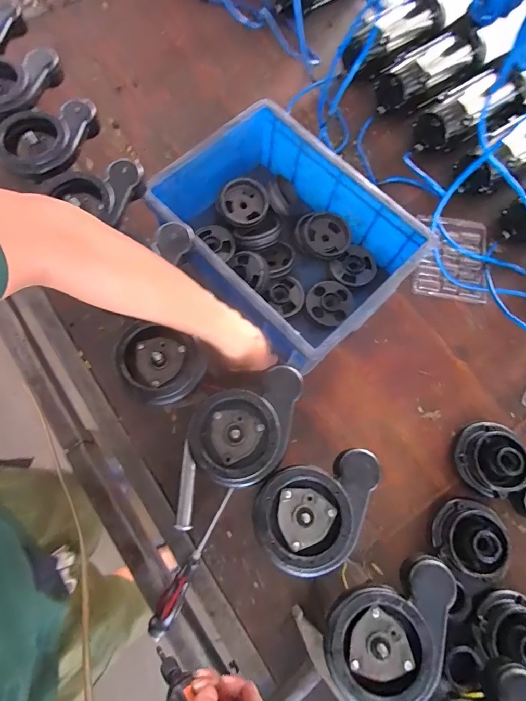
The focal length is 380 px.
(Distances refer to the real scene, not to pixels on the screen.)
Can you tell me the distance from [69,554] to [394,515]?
1.670 feet

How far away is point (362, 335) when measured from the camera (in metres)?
0.725

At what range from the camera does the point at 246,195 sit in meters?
0.731

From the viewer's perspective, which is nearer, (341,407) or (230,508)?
(230,508)

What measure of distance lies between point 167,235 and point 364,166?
0.534 metres

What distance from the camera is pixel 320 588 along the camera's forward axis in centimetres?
58.3

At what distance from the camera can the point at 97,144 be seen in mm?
826

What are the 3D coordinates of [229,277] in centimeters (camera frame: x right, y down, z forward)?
(-5.2, -11.3, 58.4)

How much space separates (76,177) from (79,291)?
1.137ft

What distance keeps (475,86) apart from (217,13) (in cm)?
63.6

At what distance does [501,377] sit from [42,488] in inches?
32.96

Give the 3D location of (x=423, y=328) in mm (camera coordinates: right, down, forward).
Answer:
(296, -40, 709)

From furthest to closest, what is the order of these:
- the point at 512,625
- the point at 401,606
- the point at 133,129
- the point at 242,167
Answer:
the point at 133,129, the point at 242,167, the point at 512,625, the point at 401,606

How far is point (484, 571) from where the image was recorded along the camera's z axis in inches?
22.65

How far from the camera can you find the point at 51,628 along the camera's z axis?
47.4 cm

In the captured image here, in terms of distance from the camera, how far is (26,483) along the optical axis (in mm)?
613

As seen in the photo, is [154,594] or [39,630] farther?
[154,594]

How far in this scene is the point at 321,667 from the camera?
0.534 metres

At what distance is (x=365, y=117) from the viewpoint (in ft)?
2.842

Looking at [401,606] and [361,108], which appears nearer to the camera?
[401,606]

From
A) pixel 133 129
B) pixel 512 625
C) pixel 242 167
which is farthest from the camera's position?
pixel 133 129

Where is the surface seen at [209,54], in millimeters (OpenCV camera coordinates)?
(-129, -716, 905)

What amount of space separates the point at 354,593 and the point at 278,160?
74.7 cm
